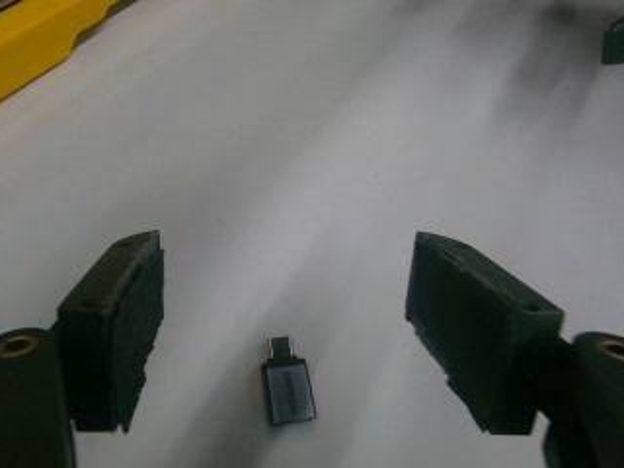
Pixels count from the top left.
Prompt: How wide does the hand have to open to take the small dark USB adapter in cm?
Response: 1.5

Prompt: How long do you think the small dark USB adapter is in cm?
Response: 2.6

